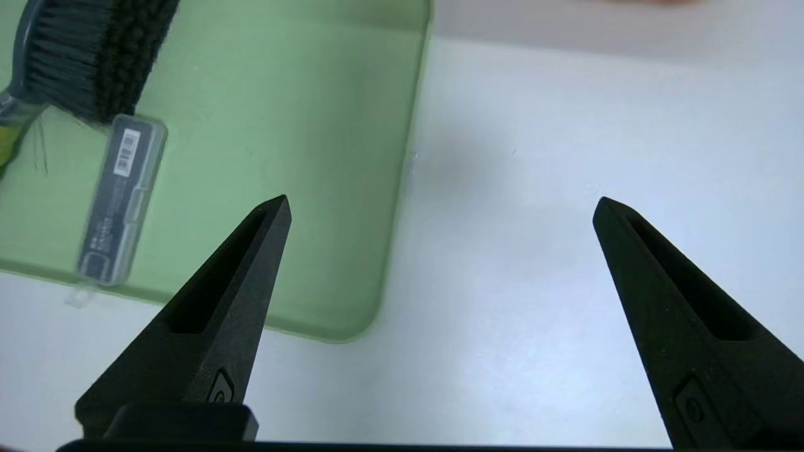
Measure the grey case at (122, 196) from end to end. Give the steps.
True size ~ 12.9 cm
Edges: (100, 286), (143, 116)
Size in the image = sqrt((143 - 100)**2 + (286 - 116)**2) = 175 px
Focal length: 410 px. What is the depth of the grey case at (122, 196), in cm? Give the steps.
Depth = focal length * true size / size in the image = 410 * 12.9 / 175 = 30.2 cm
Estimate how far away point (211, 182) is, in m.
0.306
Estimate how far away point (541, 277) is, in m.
0.277
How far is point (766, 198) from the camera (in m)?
0.262
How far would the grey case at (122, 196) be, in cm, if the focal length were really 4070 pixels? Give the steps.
Depth = focal length * true size / size in the image = 4070 * 12.9 / 175 = 300.0 cm
